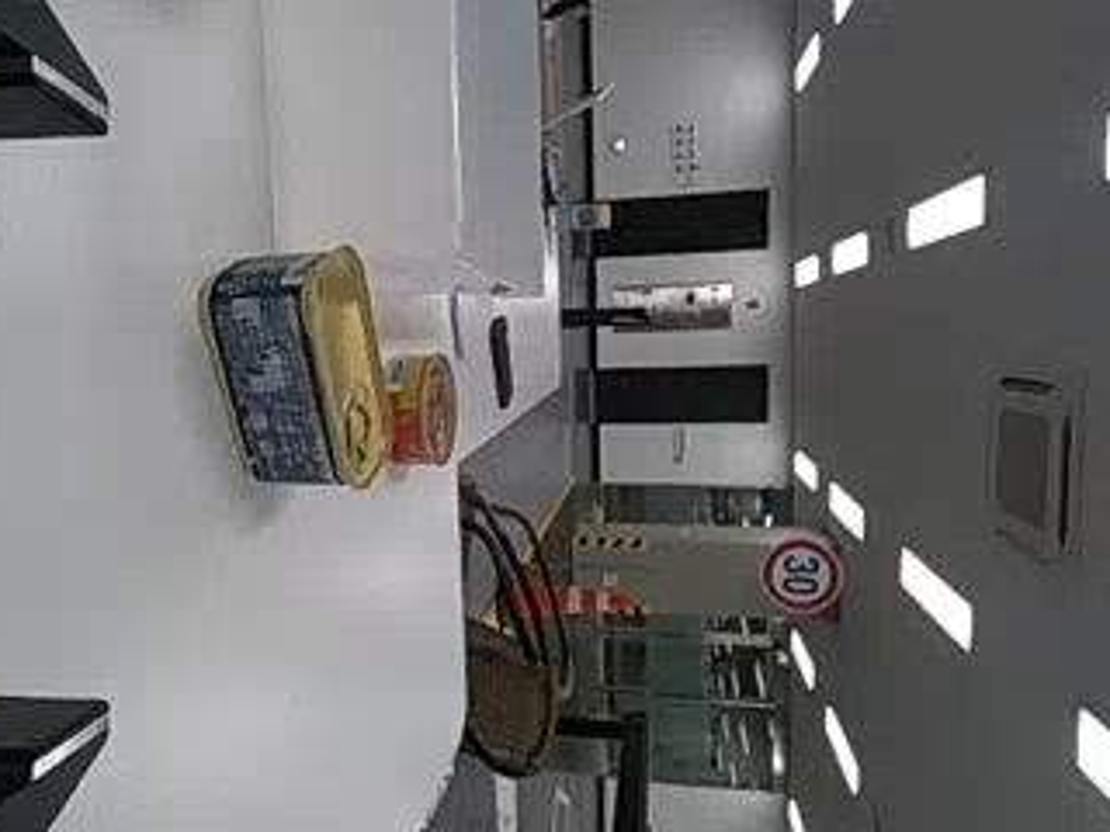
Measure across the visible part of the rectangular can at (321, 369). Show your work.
Actual size ≈ 7.4 cm
Endpoints: (218, 386), (379, 361)
Size in the image = √((379 − 218)² + (386 − 361)²) = 163 px
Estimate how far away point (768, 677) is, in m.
8.354
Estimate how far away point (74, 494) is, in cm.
25.0
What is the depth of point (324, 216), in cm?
38.6
